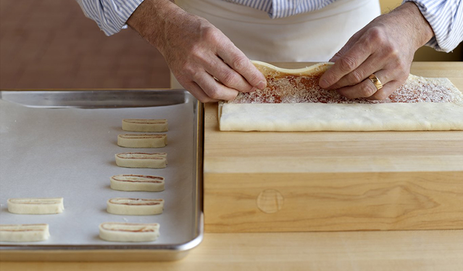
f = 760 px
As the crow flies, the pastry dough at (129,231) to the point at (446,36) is 61 centimetres.
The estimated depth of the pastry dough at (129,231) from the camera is 94 centimetres.
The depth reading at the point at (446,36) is 121 centimetres.
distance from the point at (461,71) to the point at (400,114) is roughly 28 centimetres
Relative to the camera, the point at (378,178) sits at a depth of 97 centimetres.
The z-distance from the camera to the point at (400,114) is 109 centimetres.
